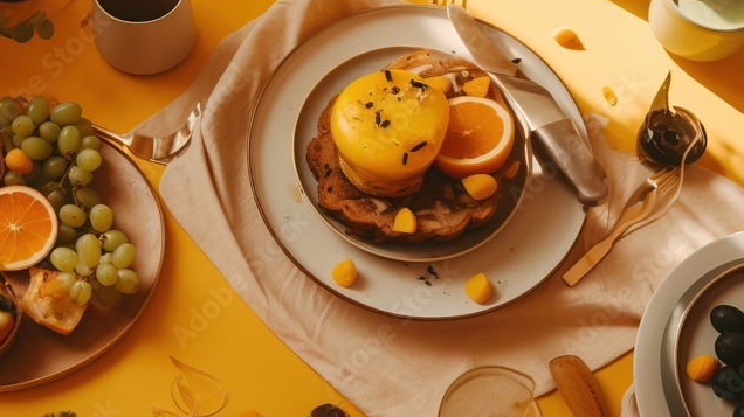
1. For my lab report, what is the width of the silver knife @ column 536, row 112? Reply in plain English.
To fit around the silver knife @ column 536, row 112, the fingers should spread 2.4 centimetres.
2. Tell me how wide the white dinner plate @ column 383, row 273 is. Reply in plain English.
The width of the white dinner plate @ column 383, row 273 is 25.5 centimetres.
3. Need to know how long the silver knife @ column 536, row 112 is before moving on. Reply in plain English.
Tip to tip, the silver knife @ column 536, row 112 measures about 18.9 centimetres.
4. Tell me the width of the beige linen napkin @ column 383, row 341 in the real world. Reply in plain English.
Edge to edge, the beige linen napkin @ column 383, row 341 spans 39.9 centimetres.
